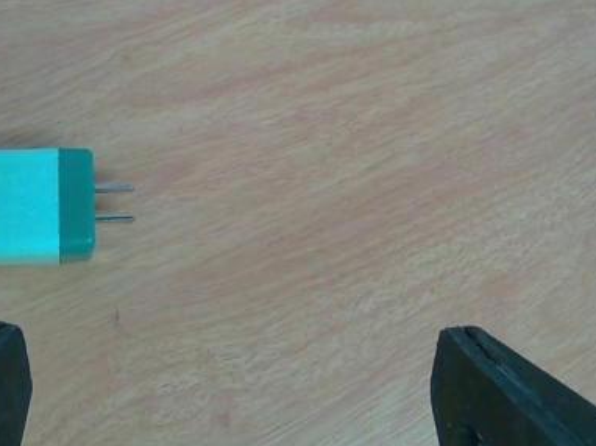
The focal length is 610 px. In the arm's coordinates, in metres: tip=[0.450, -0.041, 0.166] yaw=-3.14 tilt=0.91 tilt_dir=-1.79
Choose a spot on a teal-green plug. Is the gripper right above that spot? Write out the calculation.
Teal-green plug: at (33, 197)
Where the gripper would land: (121, 390)
Gap right in the picture ≈ -0.041 m
Gap up in the picture ≈ 0.064 m
Picture right, in the arm's axes = (cos(yaw), sin(yaw)) = (cos(-3.14), sin(-3.14)) = (-1.000, -0.002)
Picture up, in the arm's axes = (-sin(yaw), cos(yaw)) = (0.002, -1.000)
Move = gap right · picture right + gap up · picture up = -0.041 · (-1.000, -0.002) + 0.064 · (0.002, -1.000) = (0.041, -0.064) m
Target = tip + move = (0.450, -0.041) + (0.041, -0.064) = (0.491, -0.105) m
Distance to move = √(0.041² + (-0.064)²) = 0.076 m
Lined up (within 0.02 m)? 0.076 ≥ 0.02, so no
